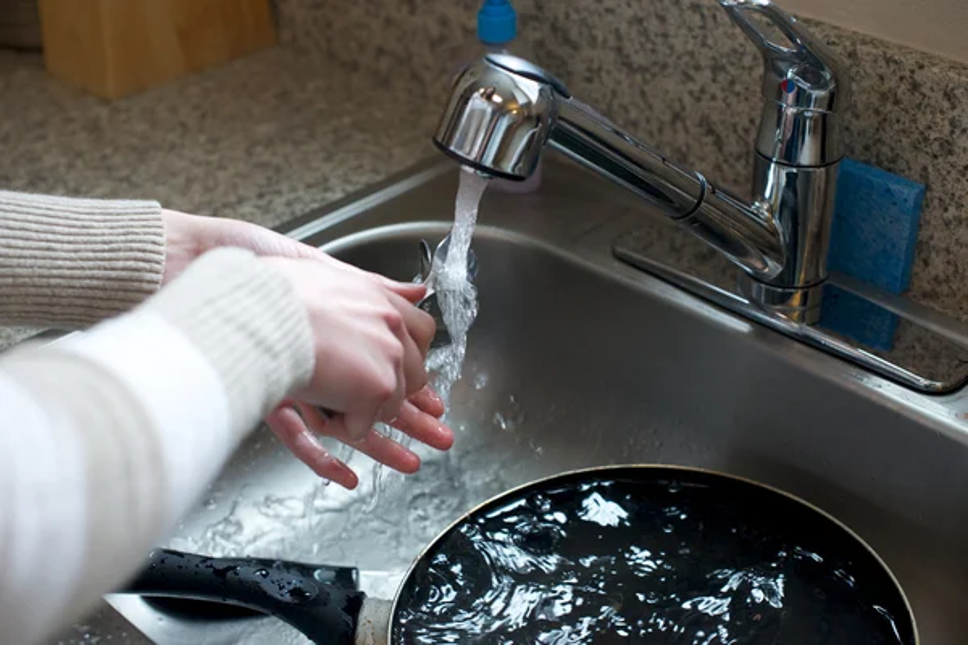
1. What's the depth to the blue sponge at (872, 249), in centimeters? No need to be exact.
Approx. 122 cm.
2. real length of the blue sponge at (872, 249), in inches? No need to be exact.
Approx. 4 in.
